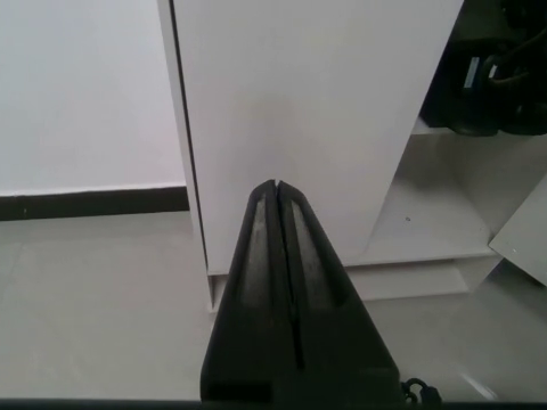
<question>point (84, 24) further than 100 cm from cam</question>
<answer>no</answer>
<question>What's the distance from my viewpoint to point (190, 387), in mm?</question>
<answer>around 528 mm</answer>
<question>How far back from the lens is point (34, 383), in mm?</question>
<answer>around 509 mm</answer>
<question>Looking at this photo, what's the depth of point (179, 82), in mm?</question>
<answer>around 294 mm</answer>
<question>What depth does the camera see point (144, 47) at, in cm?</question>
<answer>around 50.3 cm</answer>
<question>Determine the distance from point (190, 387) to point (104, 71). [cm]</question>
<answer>around 47.7 cm</answer>
